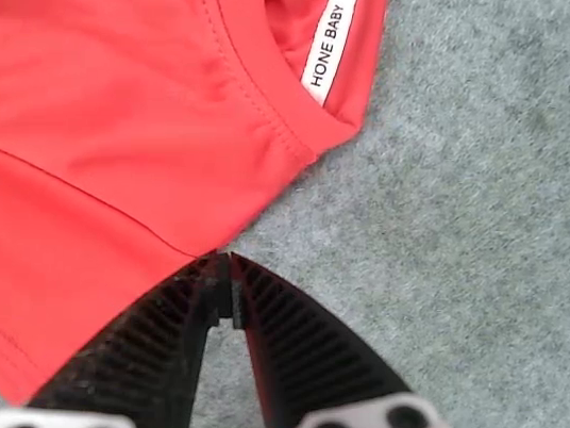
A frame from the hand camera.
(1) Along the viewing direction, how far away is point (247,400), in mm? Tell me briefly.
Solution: Seen from the camera, point (247,400) lies at a depth of 221 mm.
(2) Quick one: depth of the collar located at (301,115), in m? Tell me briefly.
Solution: The depth of the collar located at (301,115) is 0.169 m.
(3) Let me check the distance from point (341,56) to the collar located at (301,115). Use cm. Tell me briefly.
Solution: A string stretched from point (341,56) to the collar located at (301,115) would measure 2.4 cm.
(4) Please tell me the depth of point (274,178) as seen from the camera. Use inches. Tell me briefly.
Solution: Point (274,178) is at a depth of 7.0 in.
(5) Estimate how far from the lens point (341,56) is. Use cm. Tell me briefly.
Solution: The estimated depth of point (341,56) from the camera is 16.6 cm.
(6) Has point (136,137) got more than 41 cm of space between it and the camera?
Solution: nope
